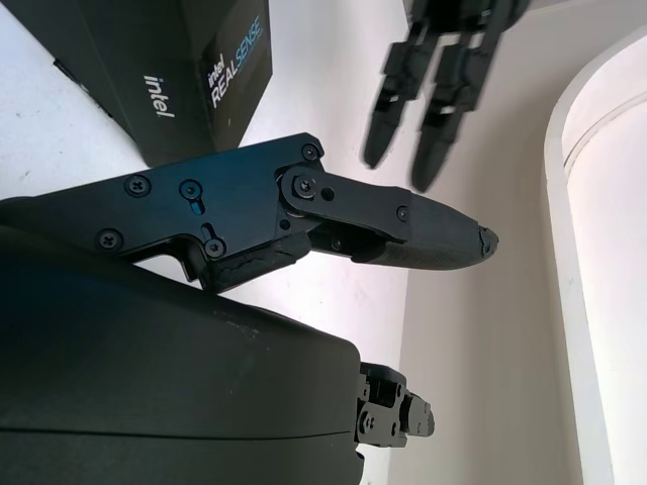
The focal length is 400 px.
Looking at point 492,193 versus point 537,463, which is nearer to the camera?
point 537,463

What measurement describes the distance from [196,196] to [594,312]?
73.9cm

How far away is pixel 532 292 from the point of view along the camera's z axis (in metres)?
0.683

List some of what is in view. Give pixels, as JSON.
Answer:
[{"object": "box", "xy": [172, 71]}]

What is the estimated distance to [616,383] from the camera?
1.933 feet

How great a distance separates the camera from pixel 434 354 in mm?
687

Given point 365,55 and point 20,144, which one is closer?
point 20,144

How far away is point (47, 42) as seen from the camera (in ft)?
0.494

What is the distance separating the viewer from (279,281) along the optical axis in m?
0.320

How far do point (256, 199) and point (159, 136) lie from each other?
0.121 metres

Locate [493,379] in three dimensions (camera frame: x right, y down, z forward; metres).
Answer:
(0.261, 0.220, 0.637)

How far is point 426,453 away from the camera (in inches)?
24.36

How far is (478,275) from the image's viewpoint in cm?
73.0

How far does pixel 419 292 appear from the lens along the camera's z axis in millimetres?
747

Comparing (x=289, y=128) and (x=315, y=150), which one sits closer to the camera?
(x=315, y=150)

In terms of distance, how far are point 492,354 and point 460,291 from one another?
0.122 metres

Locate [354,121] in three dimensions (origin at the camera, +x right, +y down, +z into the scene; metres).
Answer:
(0.028, -0.152, 0.497)

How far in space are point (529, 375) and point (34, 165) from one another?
0.679m
